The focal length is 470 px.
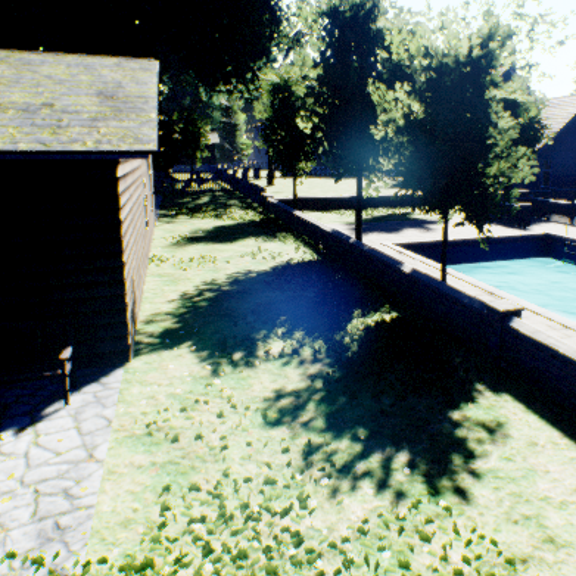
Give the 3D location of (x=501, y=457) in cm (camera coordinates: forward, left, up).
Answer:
(552, -251, -194)

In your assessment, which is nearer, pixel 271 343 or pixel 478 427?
pixel 478 427

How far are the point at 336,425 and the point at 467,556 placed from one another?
236 cm

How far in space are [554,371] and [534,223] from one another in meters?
17.9

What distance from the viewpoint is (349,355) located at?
8.29 meters

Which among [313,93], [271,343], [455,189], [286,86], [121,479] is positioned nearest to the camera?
[121,479]

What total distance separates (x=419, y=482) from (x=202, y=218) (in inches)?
804

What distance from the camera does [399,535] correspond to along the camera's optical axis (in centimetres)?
459

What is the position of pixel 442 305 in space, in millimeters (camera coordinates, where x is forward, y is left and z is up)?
(9255, -3127, -325)

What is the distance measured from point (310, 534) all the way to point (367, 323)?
5.28m

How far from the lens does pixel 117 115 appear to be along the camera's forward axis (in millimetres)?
7259

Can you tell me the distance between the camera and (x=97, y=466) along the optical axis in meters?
5.86

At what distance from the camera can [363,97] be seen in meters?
14.0

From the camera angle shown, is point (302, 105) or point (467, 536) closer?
point (467, 536)

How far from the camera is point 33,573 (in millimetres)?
4557

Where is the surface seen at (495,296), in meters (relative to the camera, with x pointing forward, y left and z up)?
(11.08, -5.08, -0.19)

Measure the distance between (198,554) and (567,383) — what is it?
502cm

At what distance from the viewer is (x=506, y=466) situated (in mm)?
5373

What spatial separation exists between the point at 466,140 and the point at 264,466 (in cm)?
783

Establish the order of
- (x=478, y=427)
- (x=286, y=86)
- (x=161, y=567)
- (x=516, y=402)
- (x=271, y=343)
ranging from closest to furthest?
(x=161, y=567), (x=478, y=427), (x=516, y=402), (x=271, y=343), (x=286, y=86)

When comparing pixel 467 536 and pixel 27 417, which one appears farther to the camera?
pixel 27 417

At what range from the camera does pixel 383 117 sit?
30.7ft

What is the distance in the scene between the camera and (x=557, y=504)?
4787 mm
